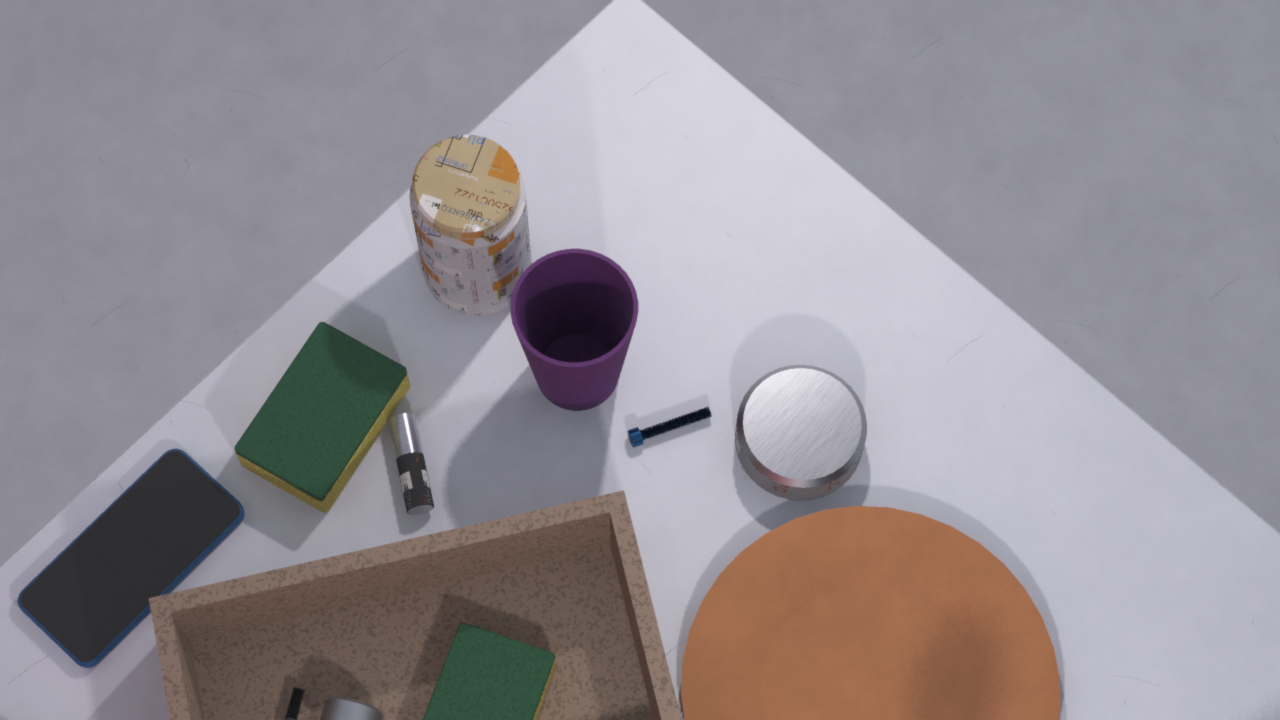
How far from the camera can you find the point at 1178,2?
246.0 cm

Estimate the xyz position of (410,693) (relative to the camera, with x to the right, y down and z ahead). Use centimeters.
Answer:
(-14.6, 21.2, 156.6)

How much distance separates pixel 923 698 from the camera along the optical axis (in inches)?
61.64

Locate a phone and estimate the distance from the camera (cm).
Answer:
(130, 557), 159.2 cm

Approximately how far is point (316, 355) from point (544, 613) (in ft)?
0.743

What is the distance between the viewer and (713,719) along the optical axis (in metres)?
1.551

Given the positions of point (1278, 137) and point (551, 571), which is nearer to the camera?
point (551, 571)

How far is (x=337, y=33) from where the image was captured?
96.11 inches

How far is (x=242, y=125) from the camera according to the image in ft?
7.887

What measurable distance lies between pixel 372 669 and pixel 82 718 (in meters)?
0.185

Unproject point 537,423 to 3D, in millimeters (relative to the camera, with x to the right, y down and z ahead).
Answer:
(-68, 42, 1635)

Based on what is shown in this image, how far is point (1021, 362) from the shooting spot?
5.424 ft

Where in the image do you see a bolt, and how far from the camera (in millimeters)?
(666, 426), 1625 millimeters

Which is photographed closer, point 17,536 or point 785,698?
point 785,698

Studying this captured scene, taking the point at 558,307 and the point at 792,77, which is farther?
the point at 792,77

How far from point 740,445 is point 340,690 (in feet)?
0.985

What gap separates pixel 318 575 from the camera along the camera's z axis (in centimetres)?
151.9

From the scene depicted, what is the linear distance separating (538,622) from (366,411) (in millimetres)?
177

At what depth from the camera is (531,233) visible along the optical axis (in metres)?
1.685
